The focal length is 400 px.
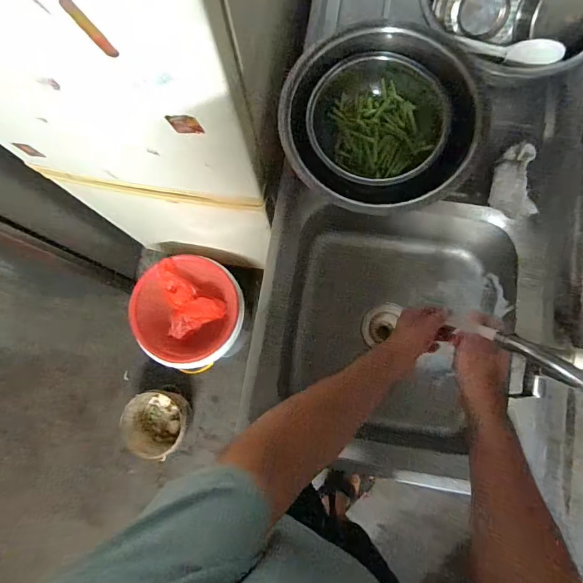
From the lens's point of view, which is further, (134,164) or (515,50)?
(134,164)

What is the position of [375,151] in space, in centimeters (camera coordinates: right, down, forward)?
(15.3, -25.5, 73.2)

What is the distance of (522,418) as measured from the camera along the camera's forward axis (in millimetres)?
667

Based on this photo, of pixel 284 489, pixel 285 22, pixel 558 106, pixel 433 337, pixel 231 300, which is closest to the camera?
pixel 284 489

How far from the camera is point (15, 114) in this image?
2.210 ft

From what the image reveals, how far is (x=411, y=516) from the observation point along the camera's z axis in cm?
132.2

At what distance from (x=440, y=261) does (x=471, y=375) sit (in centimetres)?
41.4

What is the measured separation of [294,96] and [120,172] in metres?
0.380

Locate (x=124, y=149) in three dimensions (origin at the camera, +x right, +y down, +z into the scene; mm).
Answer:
(-320, -272, 776)

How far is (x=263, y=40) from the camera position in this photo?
0.873 metres

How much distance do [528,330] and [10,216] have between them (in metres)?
1.356

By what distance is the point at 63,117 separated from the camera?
682 mm

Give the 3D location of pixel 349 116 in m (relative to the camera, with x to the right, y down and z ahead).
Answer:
(0.109, -0.327, 0.749)

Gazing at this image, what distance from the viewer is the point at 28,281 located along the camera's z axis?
57.06 inches

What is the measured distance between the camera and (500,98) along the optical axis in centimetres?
73.3

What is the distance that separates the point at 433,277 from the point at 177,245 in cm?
92.5

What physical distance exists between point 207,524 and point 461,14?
85.1 cm

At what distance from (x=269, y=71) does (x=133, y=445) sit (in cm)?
119.2

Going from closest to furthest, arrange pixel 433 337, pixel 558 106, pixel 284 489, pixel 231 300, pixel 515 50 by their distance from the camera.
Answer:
pixel 284 489, pixel 433 337, pixel 515 50, pixel 558 106, pixel 231 300

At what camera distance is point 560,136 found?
0.780 meters

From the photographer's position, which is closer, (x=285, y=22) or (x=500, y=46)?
(x=500, y=46)

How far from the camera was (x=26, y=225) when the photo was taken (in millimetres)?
1237

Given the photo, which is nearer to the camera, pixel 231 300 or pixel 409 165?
pixel 409 165
